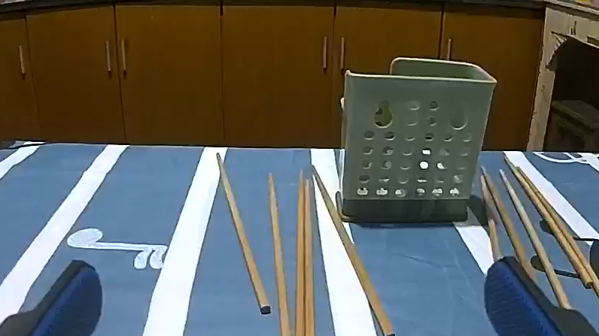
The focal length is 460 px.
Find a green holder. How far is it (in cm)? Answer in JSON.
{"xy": [415, 143], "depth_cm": 39.8}
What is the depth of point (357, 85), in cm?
37.6
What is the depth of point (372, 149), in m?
0.40
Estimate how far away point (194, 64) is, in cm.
155.5
